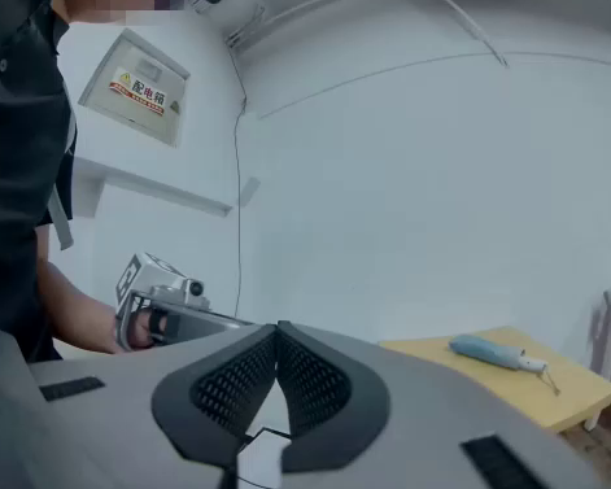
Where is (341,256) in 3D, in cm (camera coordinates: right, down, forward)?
(17.6, 5.7, 95.4)

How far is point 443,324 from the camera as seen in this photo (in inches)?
30.30

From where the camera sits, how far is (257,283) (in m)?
1.109

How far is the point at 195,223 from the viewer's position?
858mm

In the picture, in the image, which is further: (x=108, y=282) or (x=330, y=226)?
(x=330, y=226)

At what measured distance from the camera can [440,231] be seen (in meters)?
0.802

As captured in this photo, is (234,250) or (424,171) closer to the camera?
(424,171)

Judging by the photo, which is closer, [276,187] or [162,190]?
[162,190]

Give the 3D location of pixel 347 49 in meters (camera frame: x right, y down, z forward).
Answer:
(0.321, -1.297, 0.976)

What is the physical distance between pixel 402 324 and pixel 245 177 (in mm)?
1109

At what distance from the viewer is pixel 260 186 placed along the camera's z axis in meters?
1.152

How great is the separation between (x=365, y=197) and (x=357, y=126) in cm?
40.8

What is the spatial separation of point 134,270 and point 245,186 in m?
0.970

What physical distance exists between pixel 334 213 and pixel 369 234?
20.0 cm

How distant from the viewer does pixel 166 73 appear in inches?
26.59

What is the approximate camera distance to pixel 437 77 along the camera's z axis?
0.786 metres

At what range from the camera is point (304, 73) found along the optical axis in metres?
1.085
